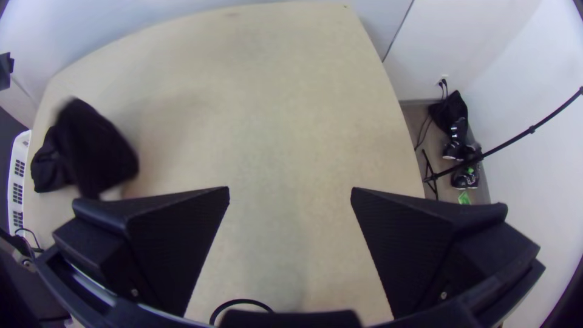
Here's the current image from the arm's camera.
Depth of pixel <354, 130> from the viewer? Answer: 32.7 centimetres
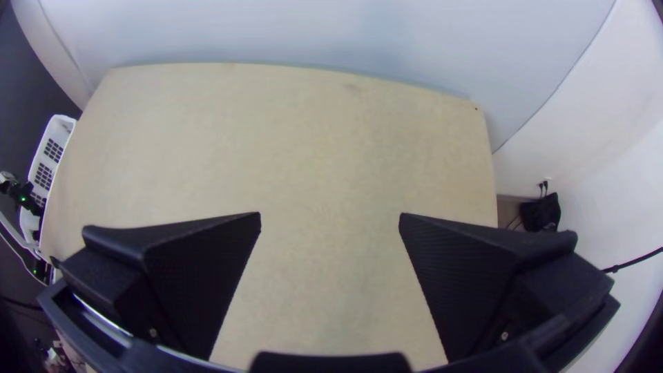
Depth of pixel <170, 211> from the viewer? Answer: 34.7 centimetres
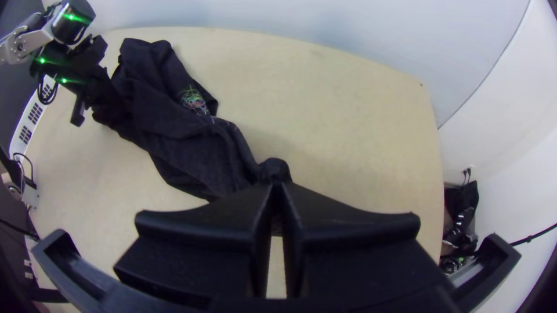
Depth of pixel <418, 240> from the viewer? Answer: 23.2 centimetres
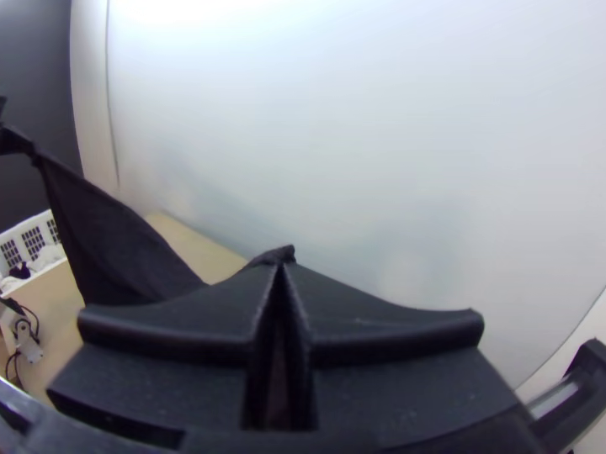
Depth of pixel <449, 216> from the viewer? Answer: 57.9 centimetres
